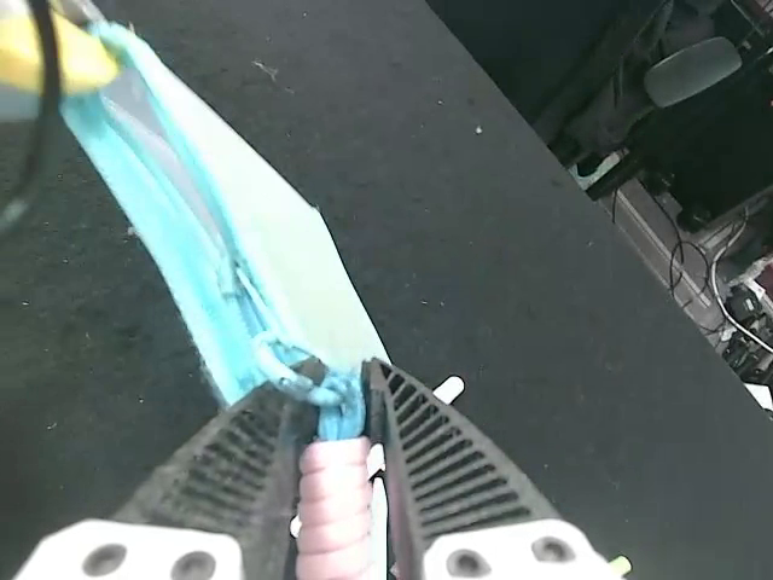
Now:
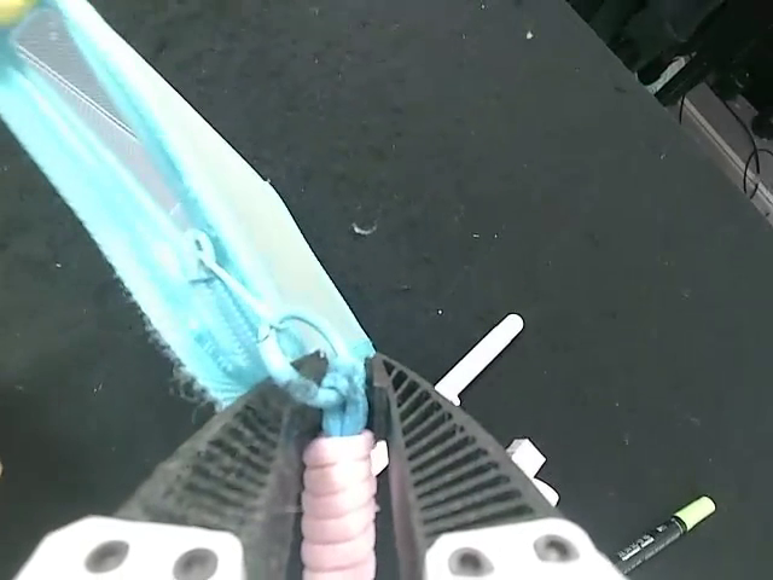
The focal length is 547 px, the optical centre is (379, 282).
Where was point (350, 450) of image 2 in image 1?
moved
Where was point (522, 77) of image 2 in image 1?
[471, 166]
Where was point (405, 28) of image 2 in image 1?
[371, 114]
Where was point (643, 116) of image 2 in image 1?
[574, 207]
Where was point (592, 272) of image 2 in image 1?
[527, 342]
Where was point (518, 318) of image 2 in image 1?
[459, 380]
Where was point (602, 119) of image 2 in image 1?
[539, 207]
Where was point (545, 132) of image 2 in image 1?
[489, 214]
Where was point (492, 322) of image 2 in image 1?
[435, 382]
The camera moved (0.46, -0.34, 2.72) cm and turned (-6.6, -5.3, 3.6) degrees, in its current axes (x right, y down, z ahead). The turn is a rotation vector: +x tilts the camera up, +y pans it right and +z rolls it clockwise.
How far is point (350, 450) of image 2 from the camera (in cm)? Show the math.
Match in image 1: it moved, so can't triangulate
Estimated depth ~ 12.2 cm
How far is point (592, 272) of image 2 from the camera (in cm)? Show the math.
Match in image 1: (527, 342)
Lens distortion: small
With the camera's turn undone = (527, 342) rotated by (6.6, 5.3, -3.6) degrees = (584, 268)
Shift in x = 584 - 592 = -8 px, too small to triangulate
Estimated depth ~ 35.8 cm
